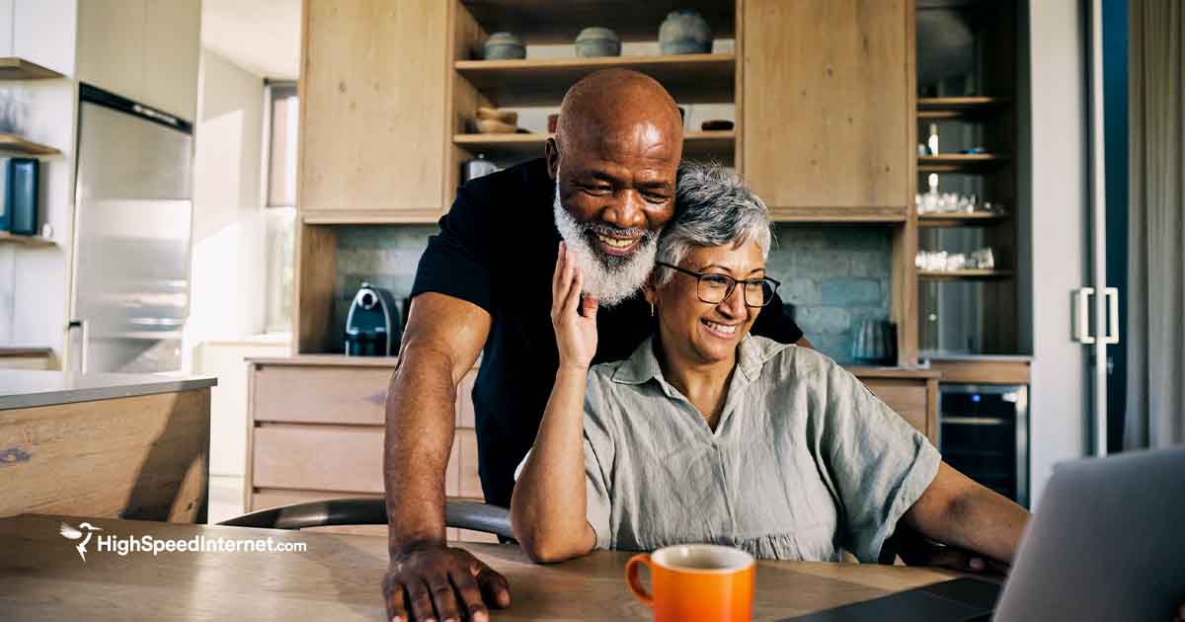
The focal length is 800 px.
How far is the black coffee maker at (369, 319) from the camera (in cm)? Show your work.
Opposite edges: (371, 284), (371, 356)
Real size: about 31.1 cm
Apparent size = 356 - 284 = 72 px
Distance = focal length * real size / apparent size = 800 * 31.1 / 72 = 345.6 cm
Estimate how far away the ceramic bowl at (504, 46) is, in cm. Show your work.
Opposite edges: (482, 46), (525, 45)
Real size: about 18.4 cm
Apparent size = sqrt((525 - 482)^2 + (46 - 45)^2) = 43 px
Distance = focal length * real size / apparent size = 800 * 18.4 / 43 = 342.3 cm
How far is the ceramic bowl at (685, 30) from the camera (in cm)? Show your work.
Opposite edges: (658, 33), (711, 33)
Real size: about 22.0 cm
Apparent size = 711 - 658 = 53 px
Distance = focal length * real size / apparent size = 800 * 22.0 / 53 = 332.1 cm
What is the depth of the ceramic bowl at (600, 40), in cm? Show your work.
Opposite edges: (573, 42), (621, 42)
Real size: about 20.0 cm
Apparent size = 621 - 573 = 48 px
Distance = focal length * real size / apparent size = 800 * 20.0 / 48 = 333.3 cm
